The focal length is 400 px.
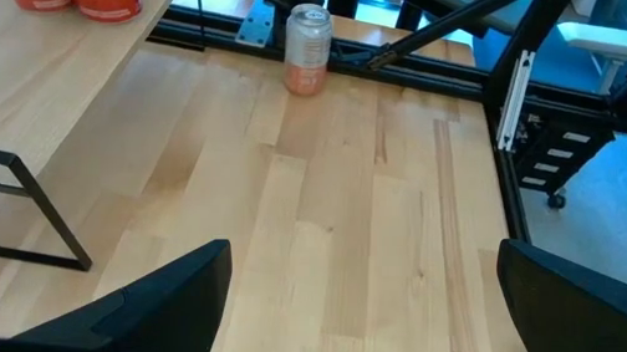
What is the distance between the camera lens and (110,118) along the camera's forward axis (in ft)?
1.81

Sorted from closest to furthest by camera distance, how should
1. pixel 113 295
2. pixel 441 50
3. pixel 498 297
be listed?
pixel 113 295
pixel 498 297
pixel 441 50

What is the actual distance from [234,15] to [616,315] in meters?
0.75

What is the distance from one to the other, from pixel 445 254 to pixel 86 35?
0.47 m

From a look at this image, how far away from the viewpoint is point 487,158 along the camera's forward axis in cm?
60.9

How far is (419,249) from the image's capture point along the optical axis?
49.3 cm

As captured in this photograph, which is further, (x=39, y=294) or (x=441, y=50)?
(x=441, y=50)

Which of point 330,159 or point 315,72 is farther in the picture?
point 315,72

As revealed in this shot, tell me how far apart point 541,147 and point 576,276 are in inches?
29.75

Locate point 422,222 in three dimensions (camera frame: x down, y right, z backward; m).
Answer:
(0.060, 0.142, -0.519)

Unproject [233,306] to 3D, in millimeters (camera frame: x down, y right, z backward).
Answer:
(136, -83, -418)

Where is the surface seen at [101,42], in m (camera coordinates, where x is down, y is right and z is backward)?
(-0.138, -0.220, -0.424)

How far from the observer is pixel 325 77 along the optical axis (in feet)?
2.21

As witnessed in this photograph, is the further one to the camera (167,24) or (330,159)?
(167,24)

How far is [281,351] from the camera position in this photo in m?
0.40

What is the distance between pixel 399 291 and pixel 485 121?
14.16 inches

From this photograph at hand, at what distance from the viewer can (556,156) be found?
0.74m

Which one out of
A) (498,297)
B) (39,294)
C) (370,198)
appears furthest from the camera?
(370,198)

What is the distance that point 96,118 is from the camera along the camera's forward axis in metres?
0.55

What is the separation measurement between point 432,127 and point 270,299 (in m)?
0.38

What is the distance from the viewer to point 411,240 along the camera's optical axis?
1.637 feet

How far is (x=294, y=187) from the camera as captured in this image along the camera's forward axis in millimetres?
525

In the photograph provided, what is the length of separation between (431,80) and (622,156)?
1839 millimetres
